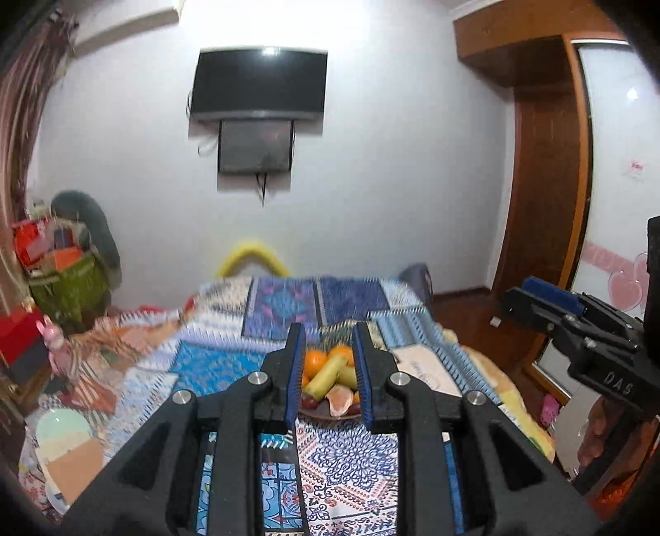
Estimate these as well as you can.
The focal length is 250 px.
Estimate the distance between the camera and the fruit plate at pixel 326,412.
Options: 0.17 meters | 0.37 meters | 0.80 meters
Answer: 0.37 meters
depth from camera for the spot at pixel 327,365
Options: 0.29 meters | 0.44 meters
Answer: 0.44 meters
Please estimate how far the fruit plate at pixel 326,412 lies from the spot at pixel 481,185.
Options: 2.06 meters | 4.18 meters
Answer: 2.06 meters
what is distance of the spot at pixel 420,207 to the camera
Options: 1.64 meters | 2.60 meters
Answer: 1.64 meters
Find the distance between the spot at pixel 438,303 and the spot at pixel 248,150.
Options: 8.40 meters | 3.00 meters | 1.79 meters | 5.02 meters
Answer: 1.79 meters
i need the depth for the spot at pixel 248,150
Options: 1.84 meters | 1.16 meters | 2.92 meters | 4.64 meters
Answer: 1.16 meters
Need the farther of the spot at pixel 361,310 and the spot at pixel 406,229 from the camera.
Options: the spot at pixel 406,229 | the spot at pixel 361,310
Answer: the spot at pixel 406,229
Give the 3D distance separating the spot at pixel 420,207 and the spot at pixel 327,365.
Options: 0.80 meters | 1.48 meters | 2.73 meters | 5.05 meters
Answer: 1.48 meters
